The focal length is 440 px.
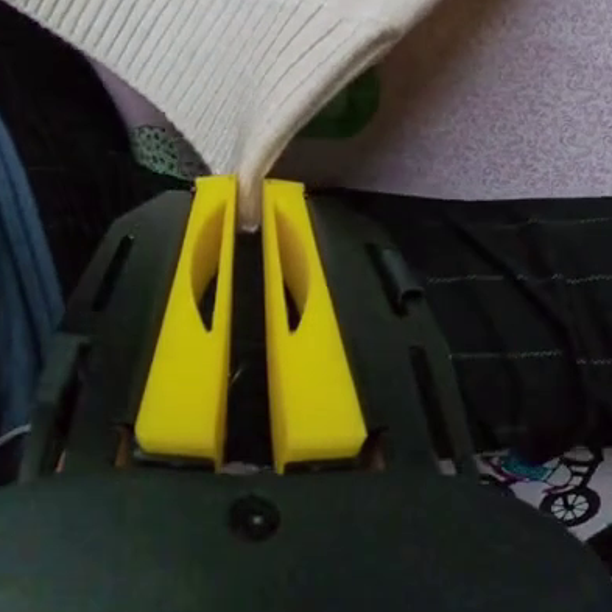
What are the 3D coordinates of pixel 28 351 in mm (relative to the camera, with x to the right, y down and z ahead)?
(-154, 34, 220)

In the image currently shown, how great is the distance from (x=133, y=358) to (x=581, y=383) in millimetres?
183

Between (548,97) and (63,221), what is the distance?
12.46 inches

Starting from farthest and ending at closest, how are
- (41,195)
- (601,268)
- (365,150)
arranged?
(365,150), (41,195), (601,268)

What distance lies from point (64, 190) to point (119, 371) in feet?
0.793

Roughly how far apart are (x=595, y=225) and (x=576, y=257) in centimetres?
2.4

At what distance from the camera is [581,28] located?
0.200m

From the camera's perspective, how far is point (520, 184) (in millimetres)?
255

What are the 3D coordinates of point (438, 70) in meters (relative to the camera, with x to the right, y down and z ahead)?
(0.091, -0.147, 0.249)

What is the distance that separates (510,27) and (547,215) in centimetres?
12.2

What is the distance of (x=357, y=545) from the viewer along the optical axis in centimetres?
5.3

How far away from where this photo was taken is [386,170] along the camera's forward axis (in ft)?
0.951

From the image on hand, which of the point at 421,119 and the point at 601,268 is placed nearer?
the point at 601,268

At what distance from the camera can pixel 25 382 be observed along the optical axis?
218 millimetres

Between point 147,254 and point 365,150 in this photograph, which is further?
point 365,150

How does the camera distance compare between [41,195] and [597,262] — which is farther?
[41,195]

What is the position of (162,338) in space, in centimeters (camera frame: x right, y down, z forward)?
(-2.5, 0.6, 7.5)

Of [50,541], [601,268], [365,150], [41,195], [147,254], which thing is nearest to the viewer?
[50,541]

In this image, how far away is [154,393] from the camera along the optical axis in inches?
2.69

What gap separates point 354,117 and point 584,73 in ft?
0.518

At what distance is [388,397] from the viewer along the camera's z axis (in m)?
0.074

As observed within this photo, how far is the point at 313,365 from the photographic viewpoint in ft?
0.250

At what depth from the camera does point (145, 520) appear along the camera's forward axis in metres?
0.051
